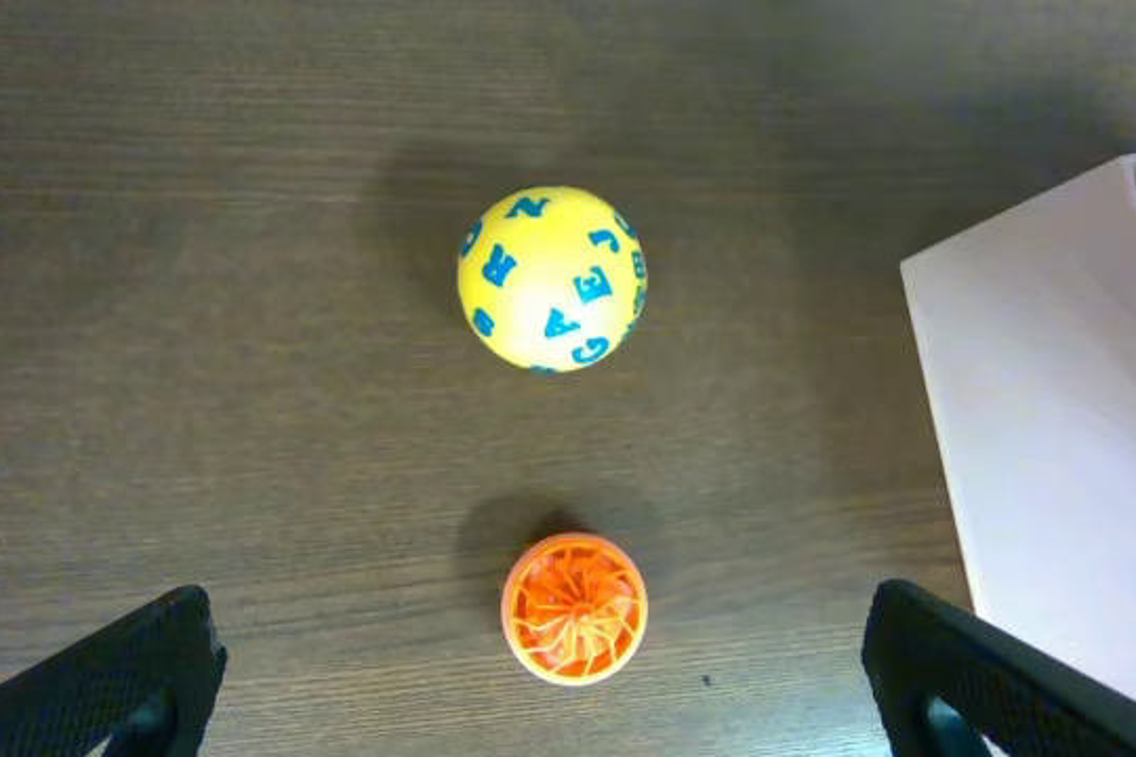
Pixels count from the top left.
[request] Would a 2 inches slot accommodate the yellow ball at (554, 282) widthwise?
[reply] No
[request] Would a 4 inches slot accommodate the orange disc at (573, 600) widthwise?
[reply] Yes
